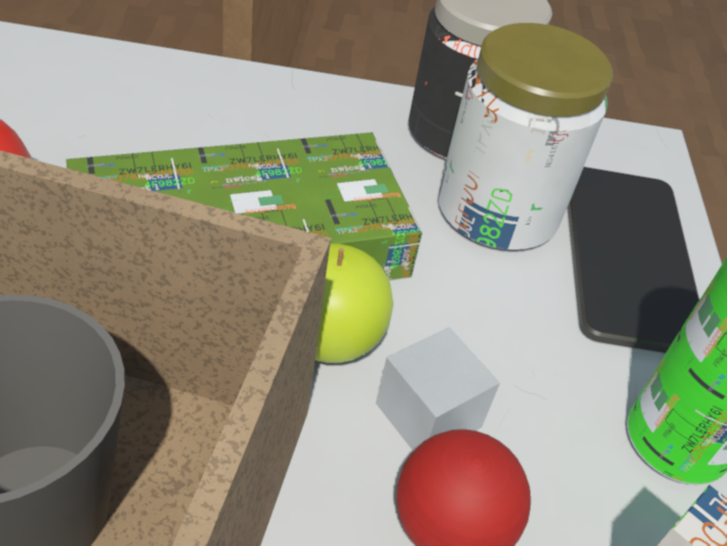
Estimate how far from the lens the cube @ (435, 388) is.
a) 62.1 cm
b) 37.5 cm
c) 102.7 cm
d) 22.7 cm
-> b
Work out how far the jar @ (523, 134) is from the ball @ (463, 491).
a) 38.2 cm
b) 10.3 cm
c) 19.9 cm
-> c
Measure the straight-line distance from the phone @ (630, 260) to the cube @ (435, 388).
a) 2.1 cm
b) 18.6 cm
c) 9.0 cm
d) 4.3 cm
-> b
